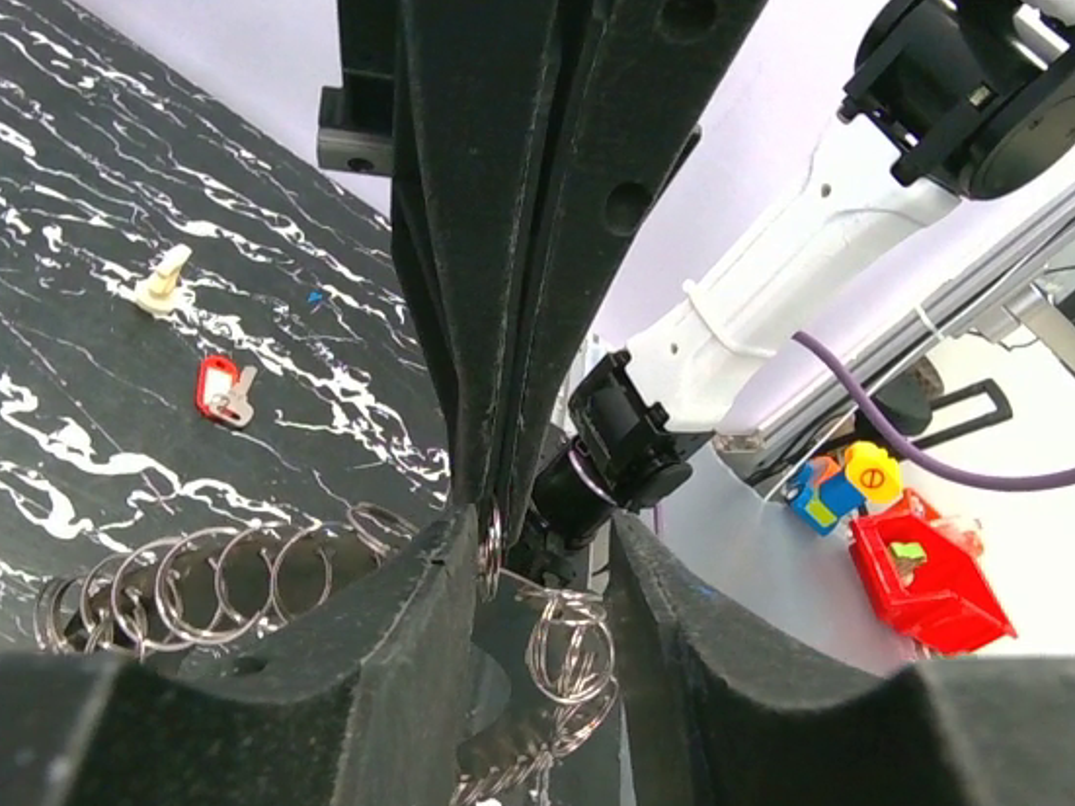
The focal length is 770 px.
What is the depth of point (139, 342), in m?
0.440
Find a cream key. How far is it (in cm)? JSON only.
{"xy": [159, 283], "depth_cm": 45.1}
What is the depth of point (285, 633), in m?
0.085
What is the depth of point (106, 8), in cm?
64.1
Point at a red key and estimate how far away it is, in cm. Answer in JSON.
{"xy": [225, 389], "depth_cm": 45.6}
